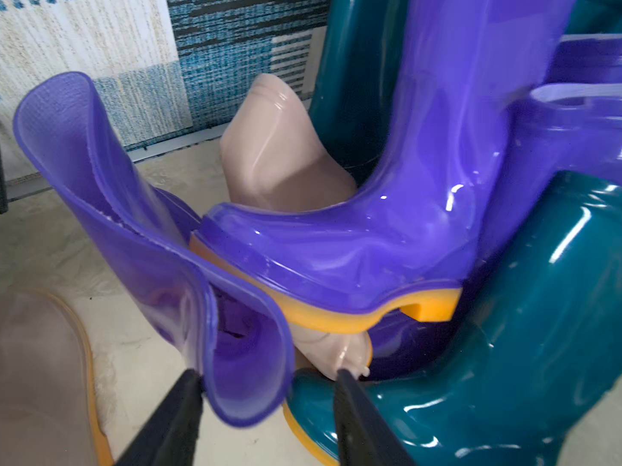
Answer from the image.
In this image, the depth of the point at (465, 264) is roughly 224 mm.
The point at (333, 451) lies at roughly 247 mm from the camera.
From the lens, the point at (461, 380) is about 267 mm away.
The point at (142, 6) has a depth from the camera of 292 mm.
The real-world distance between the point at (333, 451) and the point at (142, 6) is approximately 459 mm.
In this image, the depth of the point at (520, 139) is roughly 217 mm.
